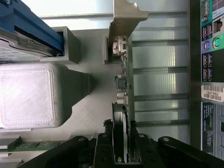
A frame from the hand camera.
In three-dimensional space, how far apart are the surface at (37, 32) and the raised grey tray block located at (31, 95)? 7 cm.
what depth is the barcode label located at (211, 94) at 17 cm.
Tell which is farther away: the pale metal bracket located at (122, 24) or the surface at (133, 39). The surface at (133, 39).
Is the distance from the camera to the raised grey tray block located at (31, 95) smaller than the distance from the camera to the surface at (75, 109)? Yes.
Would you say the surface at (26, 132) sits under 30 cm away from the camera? Yes.
